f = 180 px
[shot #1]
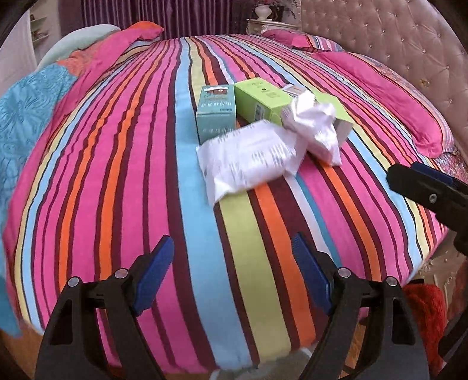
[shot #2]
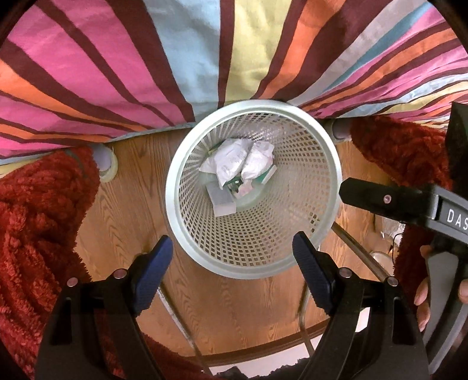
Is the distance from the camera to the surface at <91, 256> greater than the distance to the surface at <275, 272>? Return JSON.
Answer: {"answer": true}
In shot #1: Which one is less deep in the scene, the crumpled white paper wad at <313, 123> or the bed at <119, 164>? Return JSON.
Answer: {"answer": "crumpled white paper wad"}
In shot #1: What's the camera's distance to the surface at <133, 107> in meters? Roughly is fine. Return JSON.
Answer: {"answer_m": 0.30}
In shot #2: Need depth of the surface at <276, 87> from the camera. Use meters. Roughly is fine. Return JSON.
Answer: {"answer_m": 0.15}
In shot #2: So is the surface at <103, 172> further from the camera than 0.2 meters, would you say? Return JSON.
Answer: {"answer": true}
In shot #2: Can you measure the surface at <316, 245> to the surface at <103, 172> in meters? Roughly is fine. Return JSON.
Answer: {"answer_m": 0.47}
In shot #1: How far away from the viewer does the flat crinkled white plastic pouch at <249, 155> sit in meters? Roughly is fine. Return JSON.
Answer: {"answer_m": 0.17}
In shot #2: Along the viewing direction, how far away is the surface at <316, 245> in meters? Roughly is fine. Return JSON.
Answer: {"answer_m": 0.26}
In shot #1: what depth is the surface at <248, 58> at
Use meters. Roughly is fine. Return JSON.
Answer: {"answer_m": 0.50}
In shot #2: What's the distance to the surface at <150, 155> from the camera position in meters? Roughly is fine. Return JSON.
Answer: {"answer_m": 0.41}
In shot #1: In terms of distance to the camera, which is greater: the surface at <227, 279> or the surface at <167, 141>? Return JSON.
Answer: {"answer": "surface at <167, 141>"}
